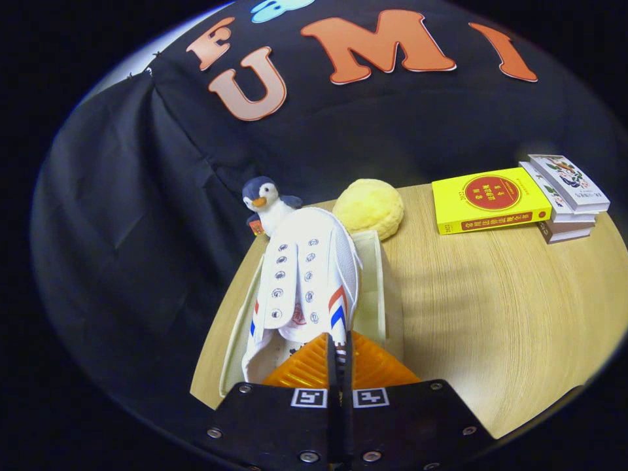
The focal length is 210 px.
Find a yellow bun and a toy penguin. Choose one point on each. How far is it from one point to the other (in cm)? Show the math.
Yellow bun: at (369, 207), depth ~ 40.6 cm
Toy penguin: at (267, 203), depth ~ 50.4 cm
Gap in the image plane ~ 24.1 cm
Depth gap = 50.4 - 40.6 = 9.8 cm
Distance = sqrt(gap in the image plane**2 + depth gap**2) = sqrt(24.1**2 + 9.8**2) = 26.0 cm
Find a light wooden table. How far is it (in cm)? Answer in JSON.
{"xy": [502, 308], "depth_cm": 25.9}
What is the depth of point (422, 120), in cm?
46.3
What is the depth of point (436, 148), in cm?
52.0
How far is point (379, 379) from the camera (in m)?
0.083
